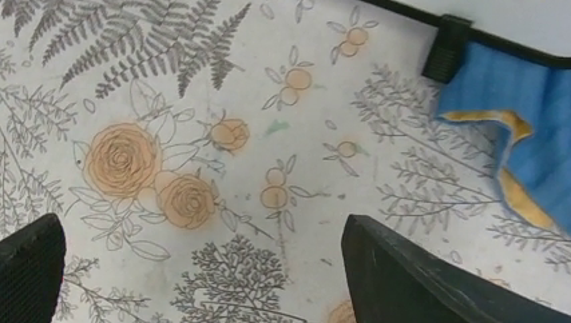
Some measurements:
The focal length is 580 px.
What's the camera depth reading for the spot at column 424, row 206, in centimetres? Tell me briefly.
About 27.8 centimeters from the camera.
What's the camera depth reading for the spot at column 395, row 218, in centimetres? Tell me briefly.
About 27.8 centimeters from the camera.
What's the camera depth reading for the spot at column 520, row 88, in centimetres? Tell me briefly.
About 25.5 centimeters from the camera.
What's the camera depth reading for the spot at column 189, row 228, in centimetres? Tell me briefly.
About 28.1 centimeters from the camera.
